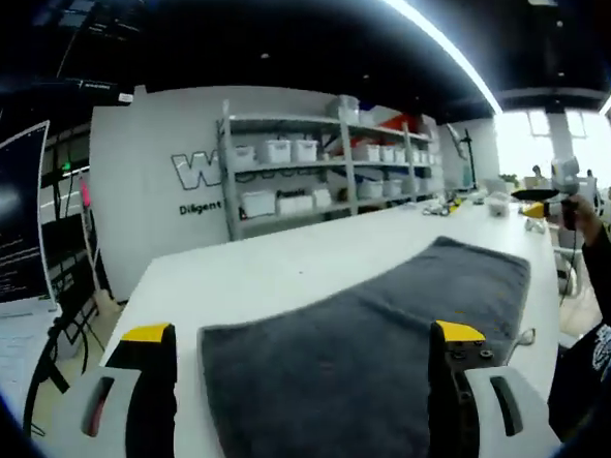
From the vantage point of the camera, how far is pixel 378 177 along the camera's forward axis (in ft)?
12.84

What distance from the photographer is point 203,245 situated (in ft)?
8.04

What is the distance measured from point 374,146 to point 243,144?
6.140ft

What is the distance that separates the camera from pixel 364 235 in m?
0.88

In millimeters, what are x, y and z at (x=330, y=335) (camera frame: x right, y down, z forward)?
(37, 157, 296)

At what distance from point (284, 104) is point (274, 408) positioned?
3.34 meters

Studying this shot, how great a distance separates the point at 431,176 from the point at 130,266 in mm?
5496

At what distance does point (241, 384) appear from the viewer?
8.07 inches

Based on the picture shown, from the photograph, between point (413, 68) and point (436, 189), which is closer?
point (413, 68)

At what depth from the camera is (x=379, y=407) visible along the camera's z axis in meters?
0.16

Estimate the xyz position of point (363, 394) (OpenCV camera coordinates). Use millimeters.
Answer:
(64, 177, 181)

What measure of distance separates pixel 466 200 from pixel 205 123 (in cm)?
288.3

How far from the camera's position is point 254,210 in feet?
7.94

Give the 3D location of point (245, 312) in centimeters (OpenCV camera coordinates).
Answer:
(-11.5, 16.1, 39.0)

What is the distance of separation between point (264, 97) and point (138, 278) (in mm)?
2898

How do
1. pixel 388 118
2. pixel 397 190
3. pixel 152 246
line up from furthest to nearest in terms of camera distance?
1. pixel 388 118
2. pixel 397 190
3. pixel 152 246

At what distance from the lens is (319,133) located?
10.198 ft

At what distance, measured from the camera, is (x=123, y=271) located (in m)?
1.88

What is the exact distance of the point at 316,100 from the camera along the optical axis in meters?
3.11

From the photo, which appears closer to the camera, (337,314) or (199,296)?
(337,314)

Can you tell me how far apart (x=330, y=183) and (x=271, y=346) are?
315.9 cm

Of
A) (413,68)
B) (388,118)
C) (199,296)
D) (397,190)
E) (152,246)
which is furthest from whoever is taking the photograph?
(388,118)

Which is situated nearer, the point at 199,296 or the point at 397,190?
the point at 199,296
